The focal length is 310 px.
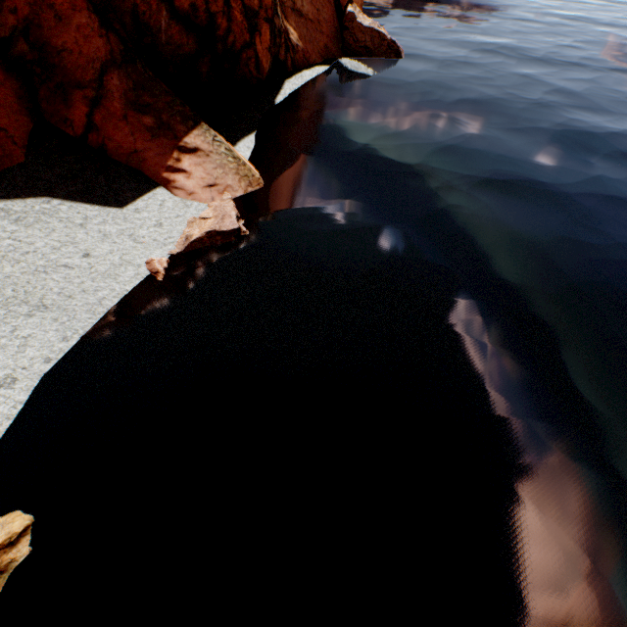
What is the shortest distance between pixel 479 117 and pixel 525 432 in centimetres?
1970

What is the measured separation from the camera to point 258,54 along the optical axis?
57.9 feet

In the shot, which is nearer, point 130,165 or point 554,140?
point 130,165

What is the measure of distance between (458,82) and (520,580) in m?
28.6

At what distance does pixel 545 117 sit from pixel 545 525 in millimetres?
23840

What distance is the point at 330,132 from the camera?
16.4 metres

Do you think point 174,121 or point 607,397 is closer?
point 607,397

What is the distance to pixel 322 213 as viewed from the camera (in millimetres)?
12172

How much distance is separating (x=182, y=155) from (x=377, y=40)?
74.7 ft

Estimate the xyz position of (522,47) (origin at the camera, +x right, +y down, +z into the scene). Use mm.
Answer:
(20610, -26209, 30891)

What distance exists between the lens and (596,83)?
25.1 meters

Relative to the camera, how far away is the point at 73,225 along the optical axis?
9500 millimetres

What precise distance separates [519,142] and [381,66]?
13428 mm

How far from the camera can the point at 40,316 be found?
8.05m

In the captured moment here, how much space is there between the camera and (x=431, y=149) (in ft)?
52.6

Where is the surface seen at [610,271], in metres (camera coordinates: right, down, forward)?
(10.55, -1.48, 11.12)

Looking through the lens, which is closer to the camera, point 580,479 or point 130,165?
point 580,479

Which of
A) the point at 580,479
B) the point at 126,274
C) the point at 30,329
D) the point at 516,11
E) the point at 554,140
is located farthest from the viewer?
the point at 516,11

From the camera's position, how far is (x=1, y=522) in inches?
219

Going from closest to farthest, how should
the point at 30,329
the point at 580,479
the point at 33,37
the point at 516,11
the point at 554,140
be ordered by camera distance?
1. the point at 580,479
2. the point at 30,329
3. the point at 33,37
4. the point at 554,140
5. the point at 516,11

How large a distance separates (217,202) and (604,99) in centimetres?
2942

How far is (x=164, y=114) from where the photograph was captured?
1210 centimetres

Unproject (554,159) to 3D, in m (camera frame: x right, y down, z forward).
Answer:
(12.59, -8.04, 16.34)
